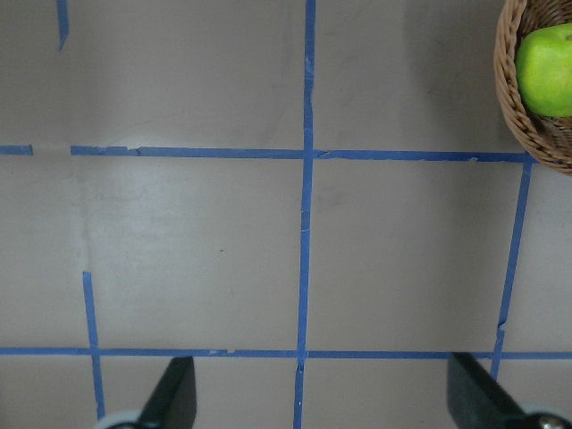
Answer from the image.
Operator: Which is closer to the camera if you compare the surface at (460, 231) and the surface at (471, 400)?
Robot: the surface at (471, 400)
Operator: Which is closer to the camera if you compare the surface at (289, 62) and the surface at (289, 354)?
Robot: the surface at (289, 62)
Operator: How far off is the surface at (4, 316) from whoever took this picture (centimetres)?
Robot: approximately 48.2 centimeters
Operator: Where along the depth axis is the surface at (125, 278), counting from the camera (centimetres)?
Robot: approximately 47.1 centimeters
